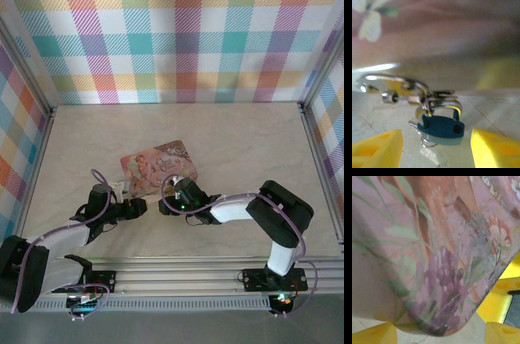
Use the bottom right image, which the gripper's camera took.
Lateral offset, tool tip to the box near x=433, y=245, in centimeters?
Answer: 0.3 cm left
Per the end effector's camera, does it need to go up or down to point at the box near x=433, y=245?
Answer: up
